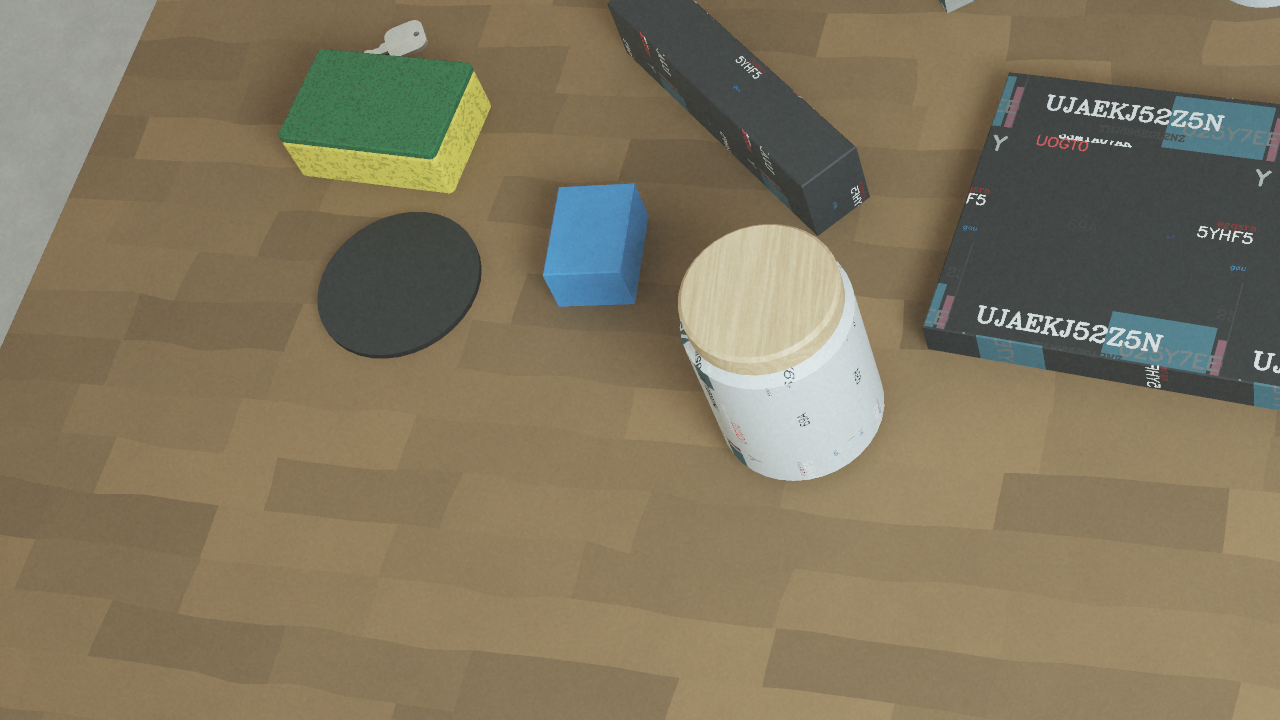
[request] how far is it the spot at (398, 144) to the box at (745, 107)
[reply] 206 millimeters
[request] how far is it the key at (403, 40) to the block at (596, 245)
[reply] 245 millimeters
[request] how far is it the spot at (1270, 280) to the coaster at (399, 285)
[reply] 476 millimeters
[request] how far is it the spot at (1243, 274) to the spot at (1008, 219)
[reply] 123 millimeters
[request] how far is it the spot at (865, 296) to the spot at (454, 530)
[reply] 251 millimeters
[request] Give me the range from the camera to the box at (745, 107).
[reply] 1125 millimeters
